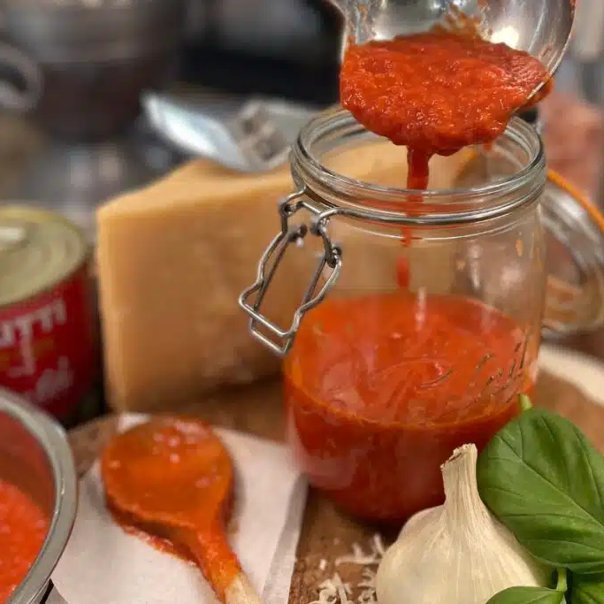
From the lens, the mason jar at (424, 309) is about 56 centimeters away.
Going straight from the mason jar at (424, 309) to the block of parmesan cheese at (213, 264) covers 10 centimeters.
